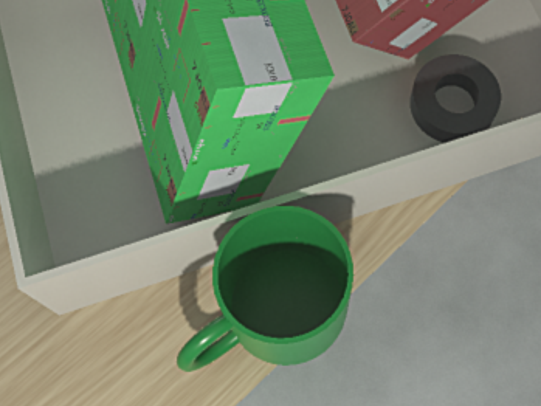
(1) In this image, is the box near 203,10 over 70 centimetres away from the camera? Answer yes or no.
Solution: No.
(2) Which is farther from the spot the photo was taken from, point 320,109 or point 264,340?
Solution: Point 320,109.
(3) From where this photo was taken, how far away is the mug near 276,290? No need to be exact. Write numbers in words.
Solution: Fifty-one centimetres.
